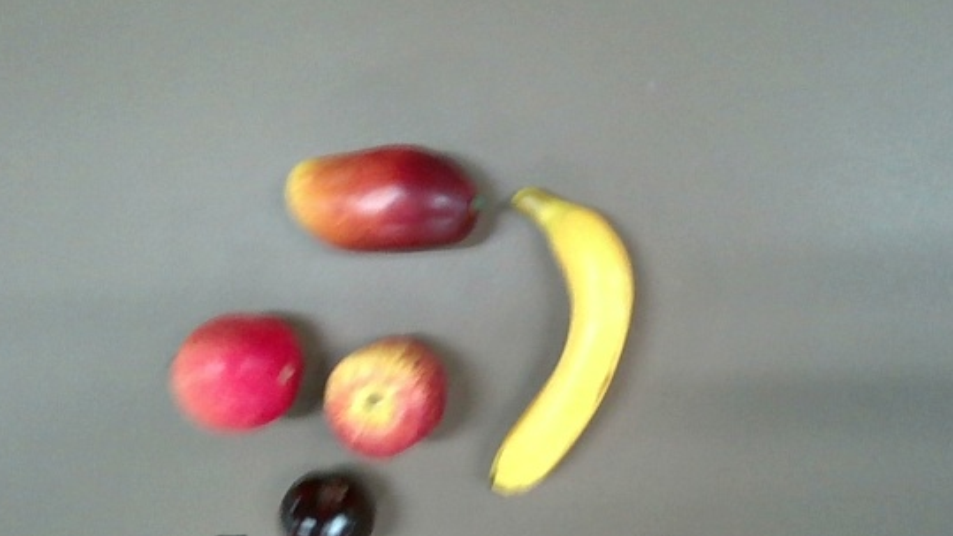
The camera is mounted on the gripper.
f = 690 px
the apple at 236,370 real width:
7.9cm
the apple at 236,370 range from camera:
41.4cm
